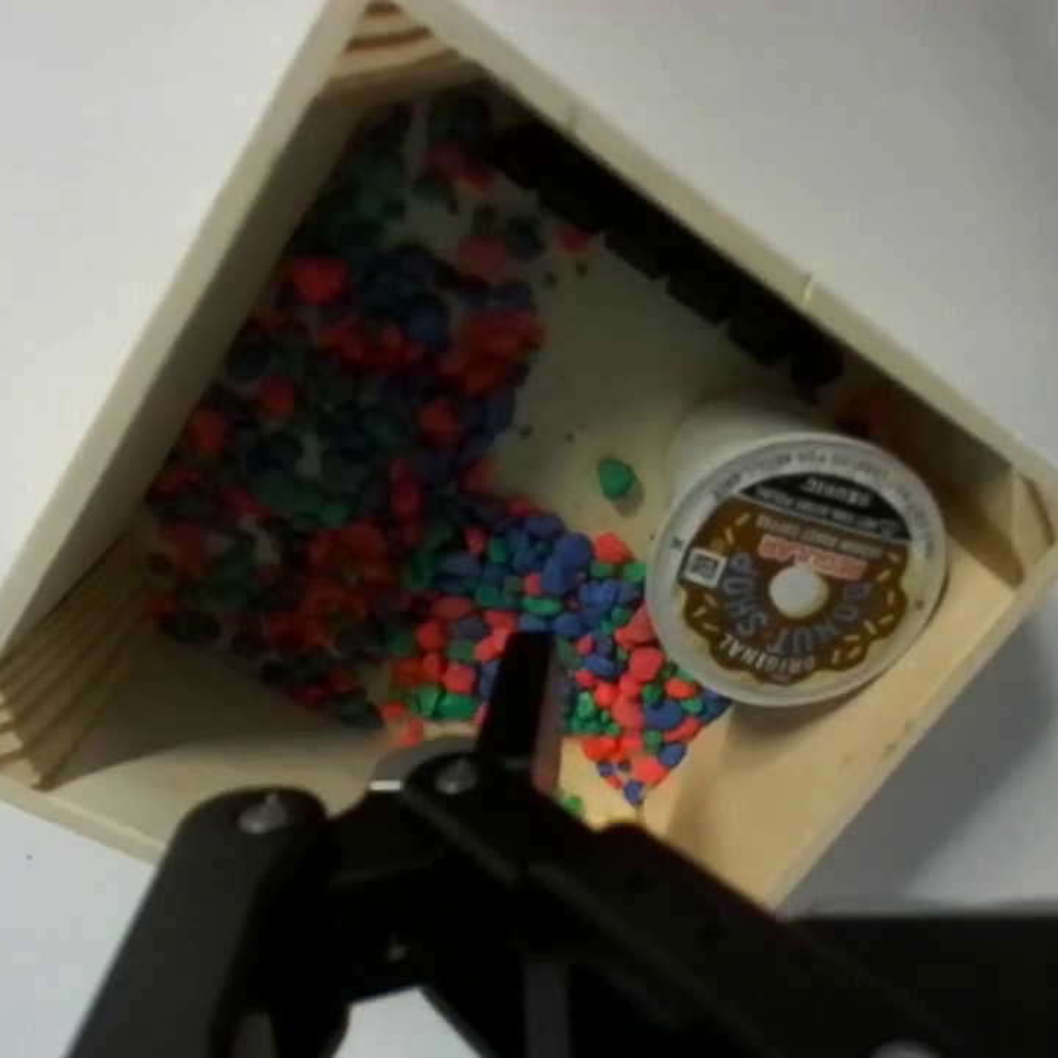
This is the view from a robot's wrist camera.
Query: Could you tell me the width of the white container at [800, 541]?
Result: 1.9 inches
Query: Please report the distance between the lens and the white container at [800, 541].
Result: 6.9 inches
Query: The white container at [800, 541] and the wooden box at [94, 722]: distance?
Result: 4.9 inches
